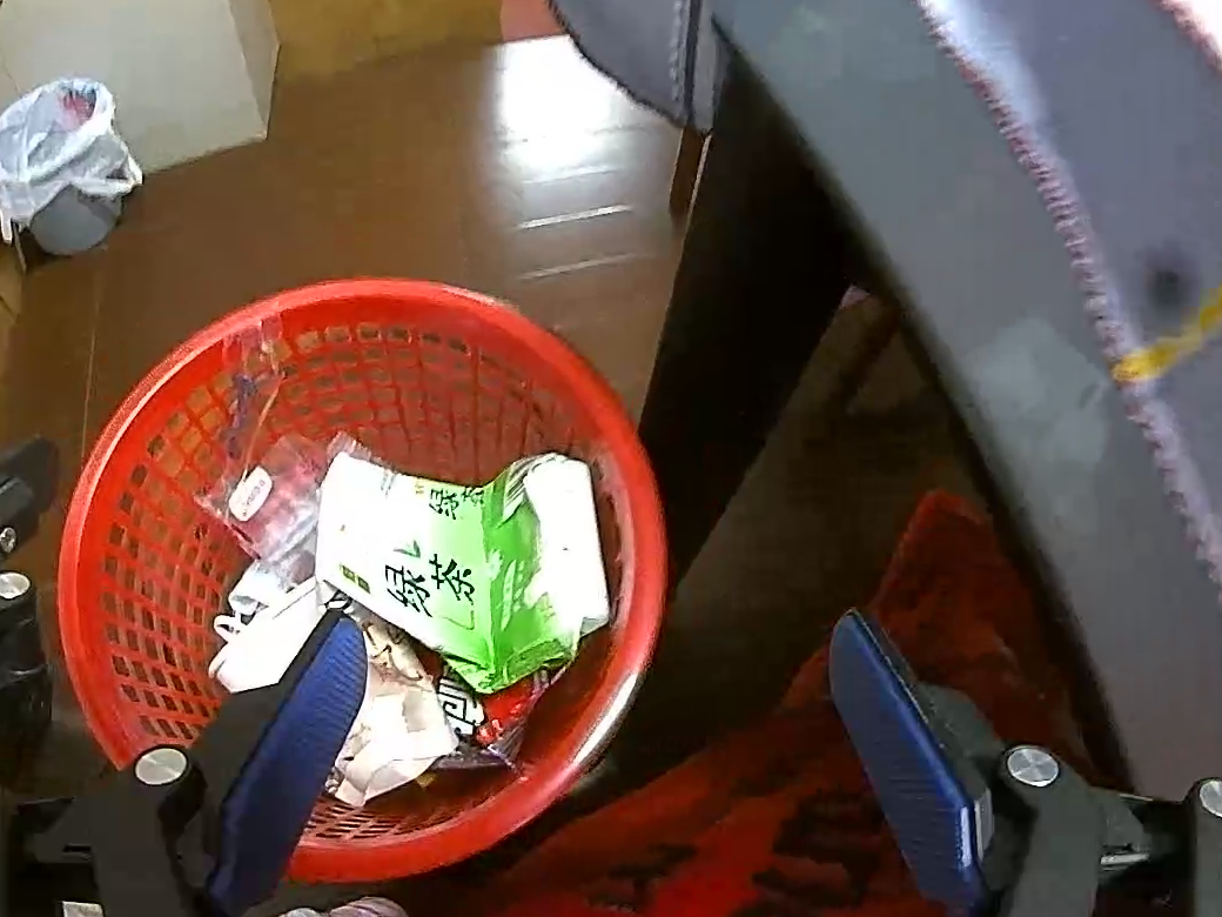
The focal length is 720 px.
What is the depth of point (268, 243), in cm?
102.6
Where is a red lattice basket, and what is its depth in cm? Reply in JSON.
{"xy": [451, 386], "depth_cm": 29.7}
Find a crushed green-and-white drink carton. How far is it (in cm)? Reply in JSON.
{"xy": [490, 576], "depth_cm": 26.5}
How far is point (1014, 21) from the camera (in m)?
0.10
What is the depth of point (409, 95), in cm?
125.7
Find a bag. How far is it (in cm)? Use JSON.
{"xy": [53, 141], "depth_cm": 87.0}
